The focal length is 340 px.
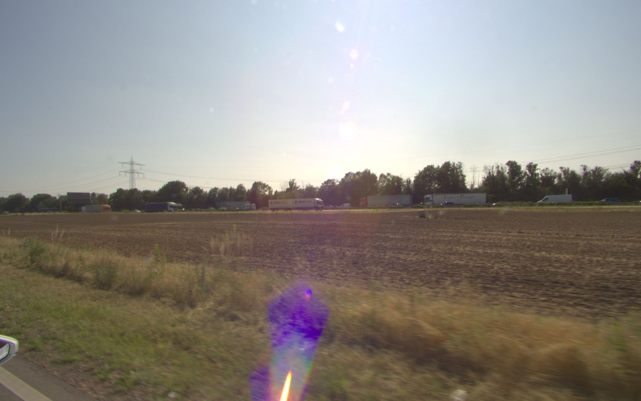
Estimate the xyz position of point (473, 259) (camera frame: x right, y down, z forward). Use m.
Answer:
(4.93, 1.83, 10.94)

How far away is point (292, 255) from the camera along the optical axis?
1235cm

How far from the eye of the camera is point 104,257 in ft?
27.0

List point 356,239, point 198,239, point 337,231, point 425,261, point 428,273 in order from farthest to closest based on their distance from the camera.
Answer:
point 337,231 → point 198,239 → point 356,239 → point 425,261 → point 428,273

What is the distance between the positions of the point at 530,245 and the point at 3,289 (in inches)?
658

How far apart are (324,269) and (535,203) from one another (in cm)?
8493

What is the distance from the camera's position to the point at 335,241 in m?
16.1

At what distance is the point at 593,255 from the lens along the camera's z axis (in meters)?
11.8

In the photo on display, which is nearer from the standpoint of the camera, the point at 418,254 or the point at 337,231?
the point at 418,254

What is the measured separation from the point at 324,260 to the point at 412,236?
793 cm

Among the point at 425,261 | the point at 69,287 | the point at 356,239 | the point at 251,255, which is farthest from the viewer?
the point at 356,239

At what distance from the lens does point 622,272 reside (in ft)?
28.7

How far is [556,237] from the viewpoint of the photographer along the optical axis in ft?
59.8

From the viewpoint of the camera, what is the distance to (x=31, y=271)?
338 inches

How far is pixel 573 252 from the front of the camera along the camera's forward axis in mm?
12300

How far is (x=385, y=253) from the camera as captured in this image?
40.6ft

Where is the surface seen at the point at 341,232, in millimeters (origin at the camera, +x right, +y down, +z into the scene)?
(1240, 1822, 20075)

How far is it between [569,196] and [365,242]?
3295 inches

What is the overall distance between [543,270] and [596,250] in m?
5.94

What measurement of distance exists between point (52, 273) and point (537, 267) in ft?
41.5

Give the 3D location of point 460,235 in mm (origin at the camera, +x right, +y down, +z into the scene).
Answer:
(7547, 1788, 18202)

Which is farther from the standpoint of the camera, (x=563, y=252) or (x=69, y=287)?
(x=563, y=252)

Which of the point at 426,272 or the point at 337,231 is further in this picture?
the point at 337,231
